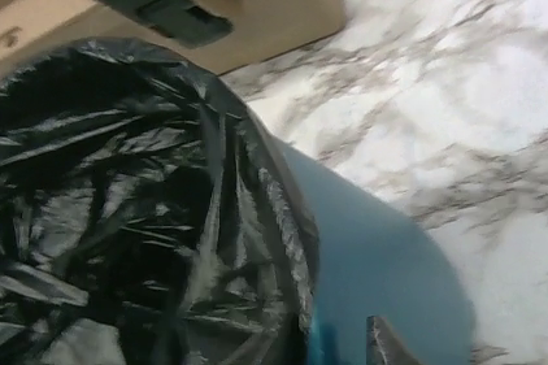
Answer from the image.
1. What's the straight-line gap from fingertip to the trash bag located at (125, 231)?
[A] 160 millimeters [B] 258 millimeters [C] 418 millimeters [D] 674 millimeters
A
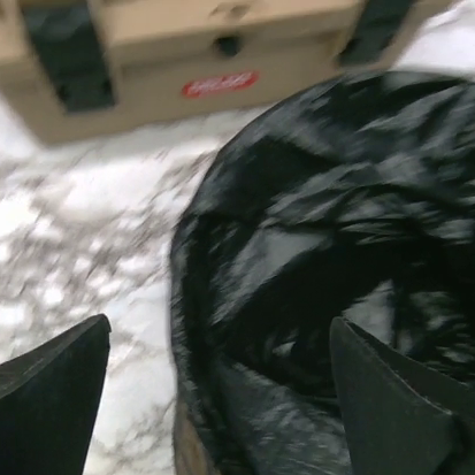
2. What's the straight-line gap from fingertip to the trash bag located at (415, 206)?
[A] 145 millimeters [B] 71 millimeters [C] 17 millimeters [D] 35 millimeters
A
